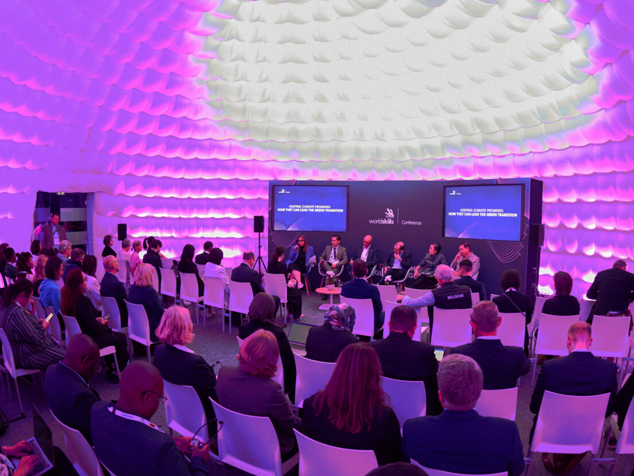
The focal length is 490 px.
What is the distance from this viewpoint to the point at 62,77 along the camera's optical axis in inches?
313

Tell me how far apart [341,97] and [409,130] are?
1.77m

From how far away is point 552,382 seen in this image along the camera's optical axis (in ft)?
11.3

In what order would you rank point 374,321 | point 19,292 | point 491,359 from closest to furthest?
1. point 491,359
2. point 19,292
3. point 374,321

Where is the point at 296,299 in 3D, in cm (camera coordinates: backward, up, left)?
(-844, -105, 34)

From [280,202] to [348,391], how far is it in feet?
32.5

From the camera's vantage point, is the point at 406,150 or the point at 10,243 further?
the point at 406,150

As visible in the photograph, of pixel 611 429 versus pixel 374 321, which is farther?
pixel 374 321

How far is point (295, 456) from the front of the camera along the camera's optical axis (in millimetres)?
3158

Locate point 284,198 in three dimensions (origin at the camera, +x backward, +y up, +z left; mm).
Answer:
(-12338, 983, 815)

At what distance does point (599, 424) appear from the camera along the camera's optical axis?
329 cm

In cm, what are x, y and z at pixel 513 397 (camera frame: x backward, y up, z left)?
(-332, -108, -134)

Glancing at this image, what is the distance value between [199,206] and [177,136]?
2.16 meters

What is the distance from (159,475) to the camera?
2.23 metres

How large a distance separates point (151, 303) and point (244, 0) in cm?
468

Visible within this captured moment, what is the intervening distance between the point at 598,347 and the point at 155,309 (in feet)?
16.5

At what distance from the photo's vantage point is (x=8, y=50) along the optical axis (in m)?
6.60

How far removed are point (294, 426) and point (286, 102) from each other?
9297mm

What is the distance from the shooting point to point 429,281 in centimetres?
788

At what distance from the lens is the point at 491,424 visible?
2.33m

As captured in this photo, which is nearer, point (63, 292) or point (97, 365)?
point (97, 365)

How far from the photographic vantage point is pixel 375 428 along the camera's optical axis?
2.68m

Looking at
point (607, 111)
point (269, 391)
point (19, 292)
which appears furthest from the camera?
point (607, 111)
